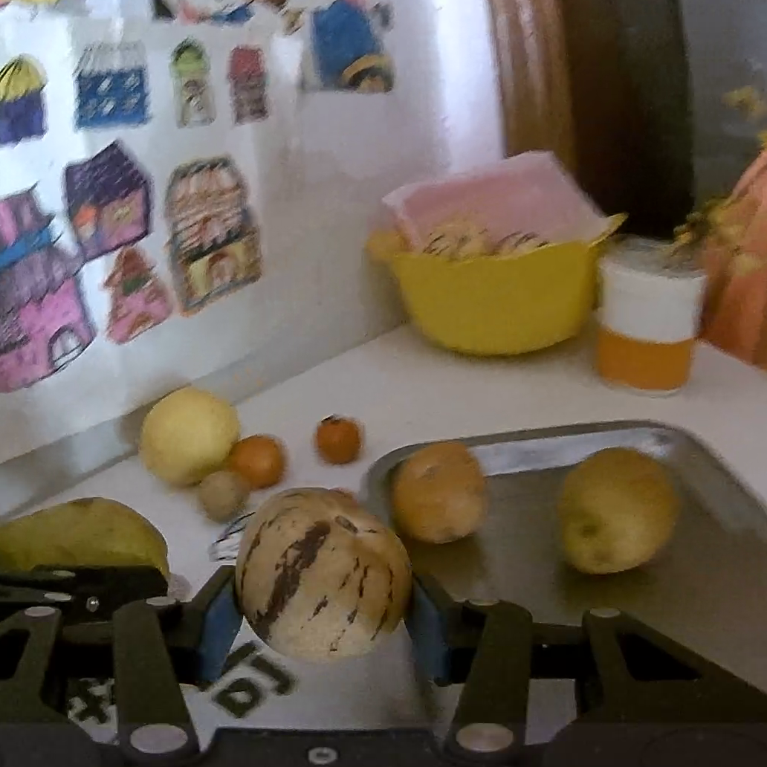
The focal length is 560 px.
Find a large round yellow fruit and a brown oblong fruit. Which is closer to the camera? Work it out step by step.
Large round yellow fruit: pixel (190, 433), depth ≈ 30.3 cm
Brown oblong fruit: pixel (322, 581), depth ≈ 11.4 cm
Comparison: 11.4 < 30.3
Closer: brown oblong fruit
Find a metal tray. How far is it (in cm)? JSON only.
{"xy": [731, 588], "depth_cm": 19.5}
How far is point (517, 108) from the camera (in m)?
0.448
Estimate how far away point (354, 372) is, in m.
0.447
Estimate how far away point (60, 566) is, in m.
0.166
